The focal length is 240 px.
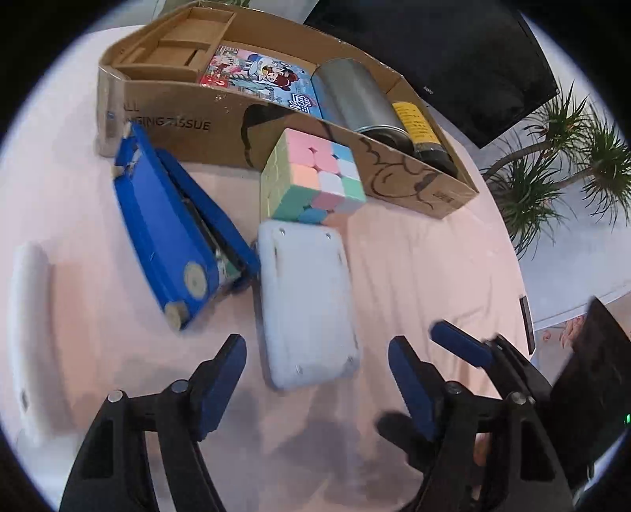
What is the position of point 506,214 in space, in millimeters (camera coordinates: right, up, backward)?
(984, 280, -968)

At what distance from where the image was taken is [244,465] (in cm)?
11.3

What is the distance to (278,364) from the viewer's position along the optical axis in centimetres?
13.1

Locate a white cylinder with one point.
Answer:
(28, 331)

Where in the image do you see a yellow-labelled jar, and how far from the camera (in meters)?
[417, 126], 0.229 meters

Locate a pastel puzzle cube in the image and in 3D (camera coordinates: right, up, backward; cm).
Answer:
(311, 177), at (-0.4, 5.7, -14.5)

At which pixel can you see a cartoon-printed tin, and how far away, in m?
(260, 79), 0.184 m

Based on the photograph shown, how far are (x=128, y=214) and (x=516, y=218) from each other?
145.4 cm

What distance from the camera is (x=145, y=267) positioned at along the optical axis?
0.119 metres

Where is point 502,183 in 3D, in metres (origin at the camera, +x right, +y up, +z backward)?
(1.060, 0.486, -1.034)

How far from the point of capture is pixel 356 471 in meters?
0.145

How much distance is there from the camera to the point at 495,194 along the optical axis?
1057mm

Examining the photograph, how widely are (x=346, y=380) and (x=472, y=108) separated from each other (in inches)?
46.99

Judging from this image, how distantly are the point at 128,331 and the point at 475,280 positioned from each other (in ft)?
1.465

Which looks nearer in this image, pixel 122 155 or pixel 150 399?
pixel 150 399

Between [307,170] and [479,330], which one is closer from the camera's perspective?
[307,170]

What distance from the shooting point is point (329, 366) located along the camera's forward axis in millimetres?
142

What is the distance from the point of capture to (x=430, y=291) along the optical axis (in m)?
0.265

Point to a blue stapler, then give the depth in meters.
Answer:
(173,228), 0.106 meters

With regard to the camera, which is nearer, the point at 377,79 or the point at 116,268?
the point at 116,268

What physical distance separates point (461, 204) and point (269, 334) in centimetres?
30.8

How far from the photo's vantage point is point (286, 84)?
202 mm

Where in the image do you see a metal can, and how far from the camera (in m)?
(355, 98), 0.196 m
